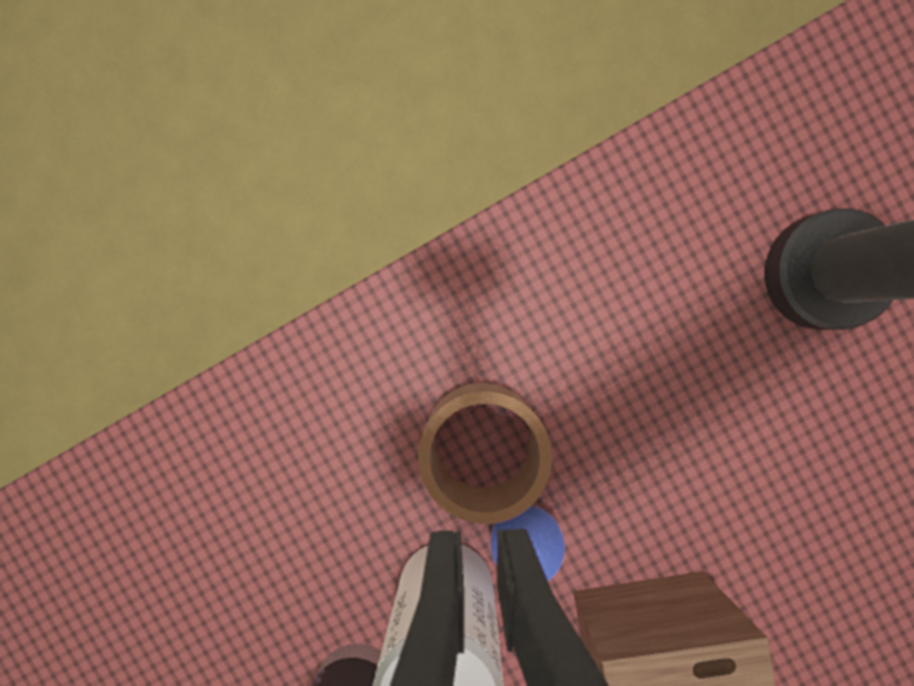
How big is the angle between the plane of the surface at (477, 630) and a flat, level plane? 90°.
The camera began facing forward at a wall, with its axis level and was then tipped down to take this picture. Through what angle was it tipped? 88°.
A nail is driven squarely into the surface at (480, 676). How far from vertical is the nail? 0°.
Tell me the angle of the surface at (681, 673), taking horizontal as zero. 0°.
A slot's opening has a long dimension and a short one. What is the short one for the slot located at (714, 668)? 1.1 cm.
